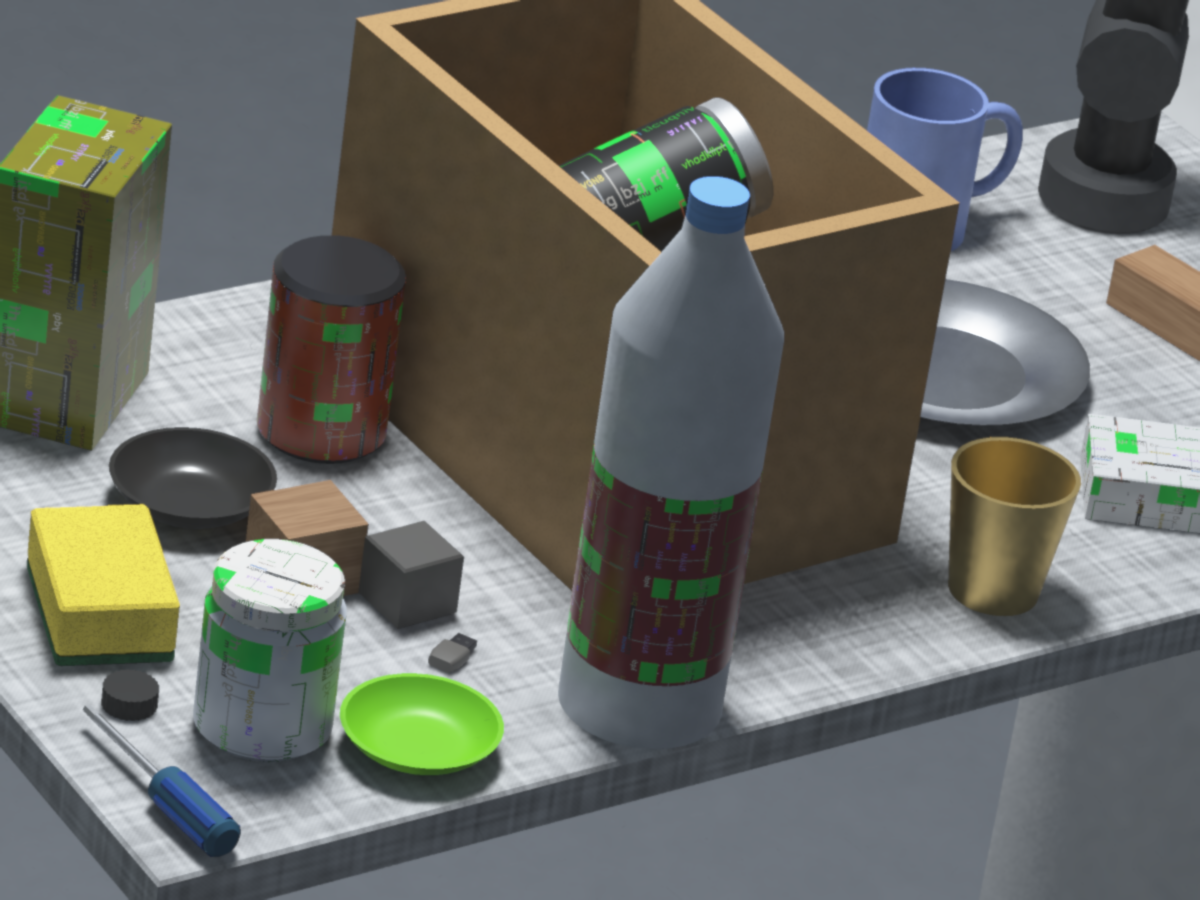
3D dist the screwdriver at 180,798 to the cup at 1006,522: 0.51m
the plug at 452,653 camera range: 2.86m
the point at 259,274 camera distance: 4.73m
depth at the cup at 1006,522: 2.93m
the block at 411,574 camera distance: 2.87m
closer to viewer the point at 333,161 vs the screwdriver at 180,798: The screwdriver at 180,798
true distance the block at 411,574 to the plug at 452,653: 0.05m
